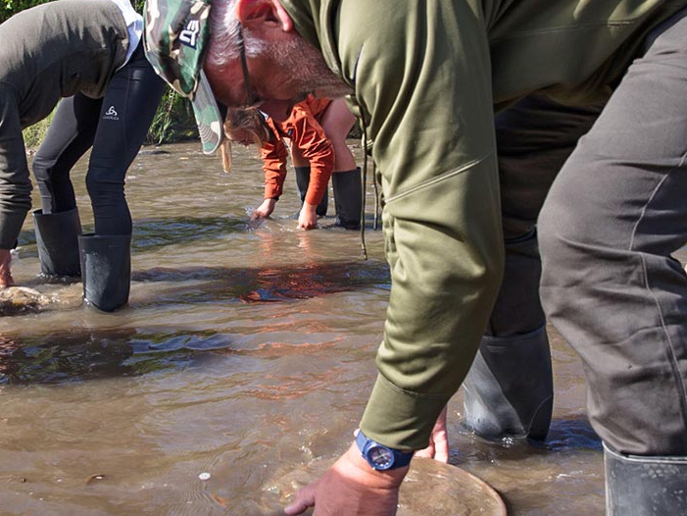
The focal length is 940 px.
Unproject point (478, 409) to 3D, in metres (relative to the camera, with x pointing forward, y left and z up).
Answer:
(2.79, -0.40, -0.45)

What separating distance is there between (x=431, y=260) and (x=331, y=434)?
135 cm

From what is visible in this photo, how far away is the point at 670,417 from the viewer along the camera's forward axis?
63.0 inches

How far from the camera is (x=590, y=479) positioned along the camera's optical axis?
2548mm

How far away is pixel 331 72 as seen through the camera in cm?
194

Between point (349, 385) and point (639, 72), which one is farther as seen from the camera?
point (349, 385)

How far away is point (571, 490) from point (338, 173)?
14.3ft

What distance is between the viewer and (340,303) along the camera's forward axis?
4541 millimetres

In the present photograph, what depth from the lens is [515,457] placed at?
2704mm

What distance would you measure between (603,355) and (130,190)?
7314mm

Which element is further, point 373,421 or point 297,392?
point 297,392

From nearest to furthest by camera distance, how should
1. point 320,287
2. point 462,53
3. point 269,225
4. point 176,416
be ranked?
point 462,53 → point 176,416 → point 320,287 → point 269,225

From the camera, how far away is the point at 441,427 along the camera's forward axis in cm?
260

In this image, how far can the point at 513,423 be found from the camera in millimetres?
2767

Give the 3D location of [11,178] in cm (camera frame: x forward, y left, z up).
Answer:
(430, 152, 37)

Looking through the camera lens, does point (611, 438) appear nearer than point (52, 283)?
Yes

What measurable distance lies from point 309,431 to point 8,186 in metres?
2.17

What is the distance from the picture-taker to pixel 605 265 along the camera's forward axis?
63.9 inches

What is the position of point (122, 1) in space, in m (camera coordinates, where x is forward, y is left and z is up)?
(4.60, 1.09, 1.26)

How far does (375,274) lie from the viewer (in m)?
5.18

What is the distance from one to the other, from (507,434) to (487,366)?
0.27 metres

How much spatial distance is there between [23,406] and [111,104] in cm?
173

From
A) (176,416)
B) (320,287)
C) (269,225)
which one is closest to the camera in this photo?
(176,416)
